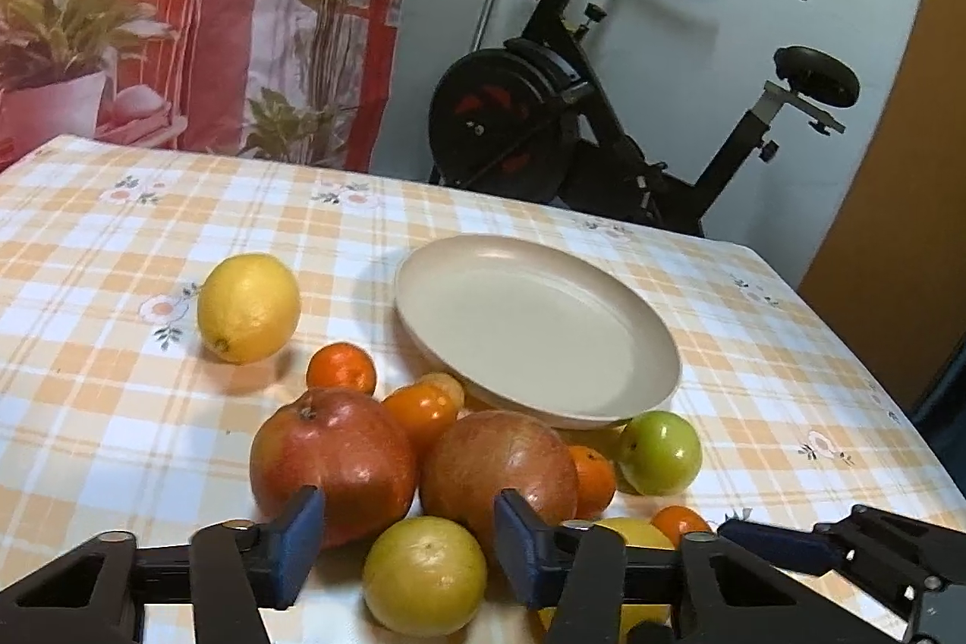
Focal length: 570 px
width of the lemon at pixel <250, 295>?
54 millimetres
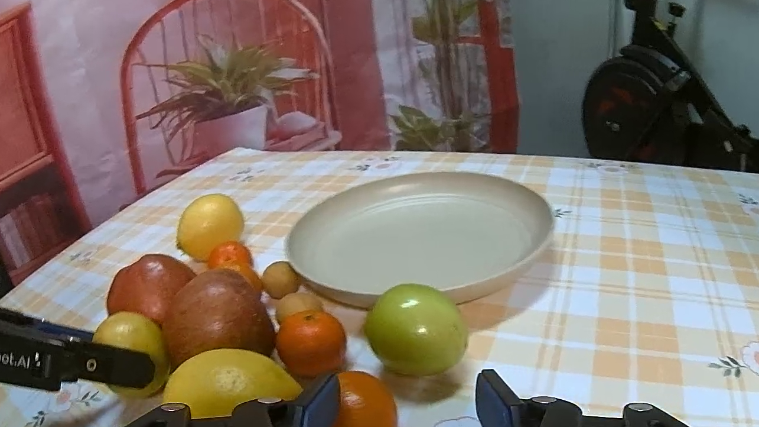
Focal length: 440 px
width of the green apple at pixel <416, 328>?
46 millimetres
